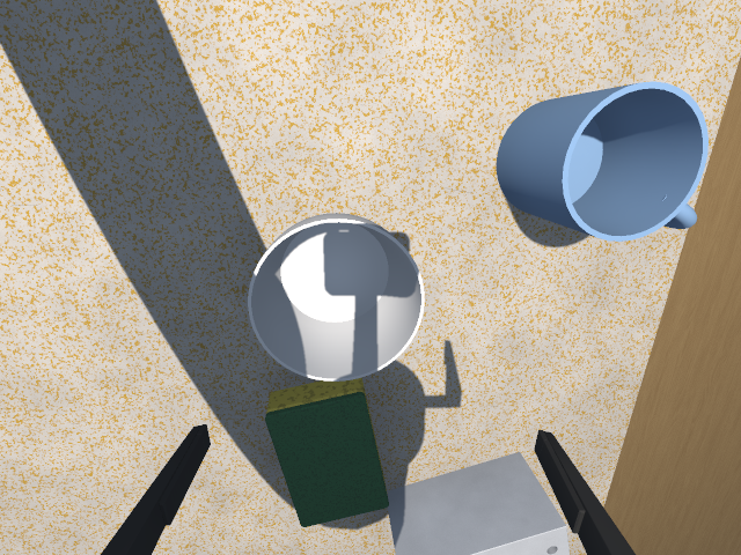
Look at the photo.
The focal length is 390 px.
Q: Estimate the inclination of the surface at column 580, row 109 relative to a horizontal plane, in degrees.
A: 90 degrees
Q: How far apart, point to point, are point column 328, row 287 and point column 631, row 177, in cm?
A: 21 centimeters
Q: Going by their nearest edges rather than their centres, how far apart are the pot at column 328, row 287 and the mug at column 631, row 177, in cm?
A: 8 centimeters
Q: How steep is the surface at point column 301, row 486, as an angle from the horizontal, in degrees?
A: 0 degrees
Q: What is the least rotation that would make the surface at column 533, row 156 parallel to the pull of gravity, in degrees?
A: 0 degrees
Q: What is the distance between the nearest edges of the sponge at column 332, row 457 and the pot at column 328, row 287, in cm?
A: 4 centimeters
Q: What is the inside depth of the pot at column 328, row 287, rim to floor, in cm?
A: 6 centimeters
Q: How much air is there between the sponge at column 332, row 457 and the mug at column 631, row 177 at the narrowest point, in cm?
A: 17 centimeters
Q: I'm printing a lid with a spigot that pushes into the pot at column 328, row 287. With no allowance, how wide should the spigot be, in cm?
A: 10 centimeters
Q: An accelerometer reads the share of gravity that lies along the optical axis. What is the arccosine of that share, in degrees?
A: 20 degrees
